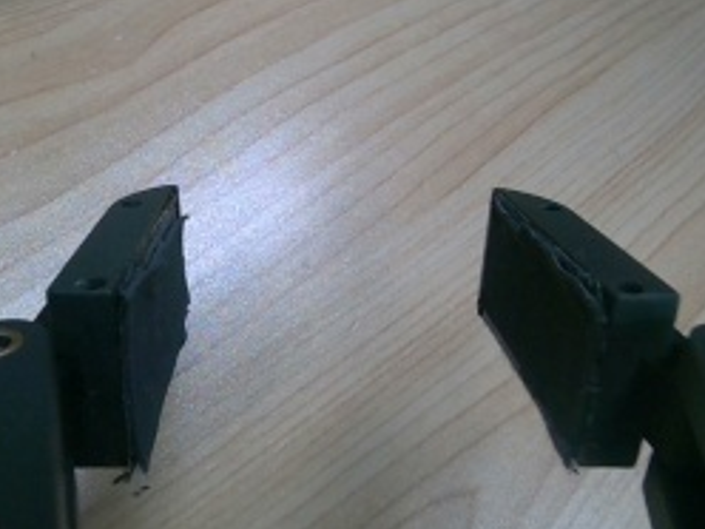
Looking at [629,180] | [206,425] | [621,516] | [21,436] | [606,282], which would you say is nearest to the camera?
[21,436]

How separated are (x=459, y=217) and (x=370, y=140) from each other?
0.096 ft

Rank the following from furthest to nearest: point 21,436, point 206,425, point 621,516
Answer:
point 621,516 > point 206,425 > point 21,436

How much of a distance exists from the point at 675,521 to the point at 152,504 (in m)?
0.08

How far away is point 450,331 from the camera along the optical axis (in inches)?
5.66

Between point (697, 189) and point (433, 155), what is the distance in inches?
3.44

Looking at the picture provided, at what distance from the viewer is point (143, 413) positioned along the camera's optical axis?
0.08 meters

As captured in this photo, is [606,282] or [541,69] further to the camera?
[541,69]

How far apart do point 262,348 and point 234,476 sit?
0.03 m

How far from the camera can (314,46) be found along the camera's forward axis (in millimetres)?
162

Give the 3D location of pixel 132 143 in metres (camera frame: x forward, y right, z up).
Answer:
(0.133, -0.049, 0.027)

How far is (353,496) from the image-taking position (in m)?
0.12

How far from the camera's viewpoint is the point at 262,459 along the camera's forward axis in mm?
118

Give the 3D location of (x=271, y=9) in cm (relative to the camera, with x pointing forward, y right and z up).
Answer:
(16.2, -2.2, 6.8)

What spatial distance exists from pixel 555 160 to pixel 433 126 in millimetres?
37

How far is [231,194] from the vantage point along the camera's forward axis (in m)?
0.14

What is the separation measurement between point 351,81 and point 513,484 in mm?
104

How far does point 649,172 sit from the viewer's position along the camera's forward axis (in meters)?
0.19

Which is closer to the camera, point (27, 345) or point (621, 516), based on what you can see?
point (27, 345)

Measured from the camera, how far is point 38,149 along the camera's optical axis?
0.410ft

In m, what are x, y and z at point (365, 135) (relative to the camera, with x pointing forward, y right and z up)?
(0.157, 0.003, 0.033)

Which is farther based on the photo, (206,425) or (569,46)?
(569,46)

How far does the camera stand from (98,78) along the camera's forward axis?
13.6 cm
